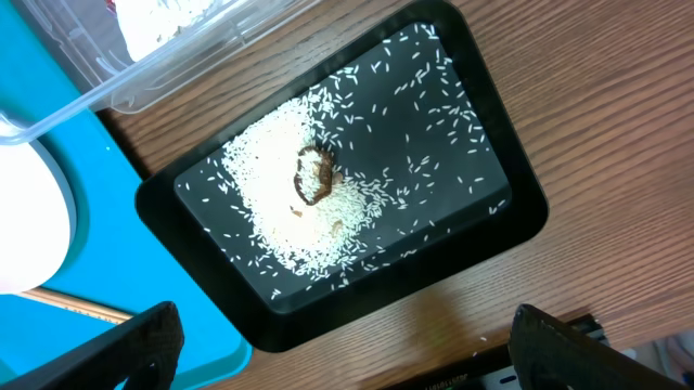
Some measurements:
Q1. Tell me the sideways offset of the black tray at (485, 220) relative to the end effector. Round it. Tell me briefly.
A1. Something like 12 cm to the right.

Q2. Forward gap along the gripper's pointing direction between gripper tips and the black tray? Round it. Tell me briefly.
A2. 19 cm in the pointing direction.

